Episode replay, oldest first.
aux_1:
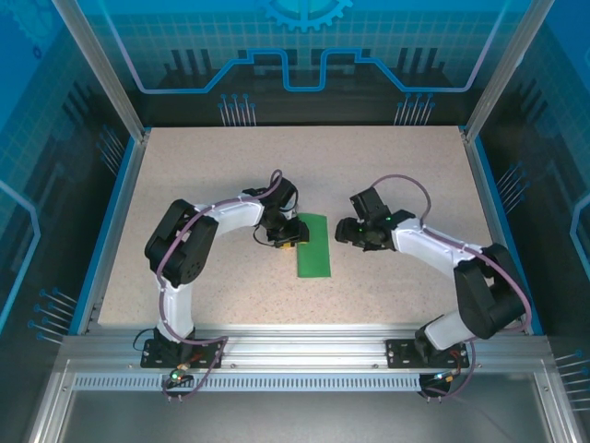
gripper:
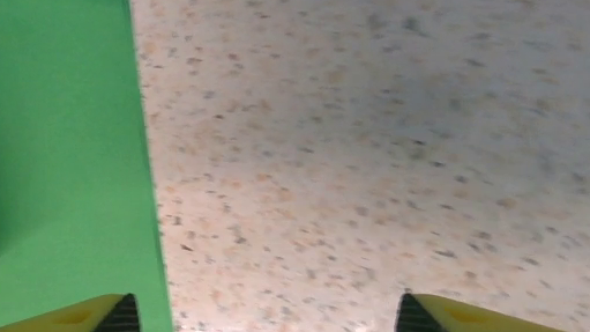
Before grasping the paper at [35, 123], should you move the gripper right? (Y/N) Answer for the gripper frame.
N
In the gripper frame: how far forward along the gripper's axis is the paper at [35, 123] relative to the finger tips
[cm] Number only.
9.6
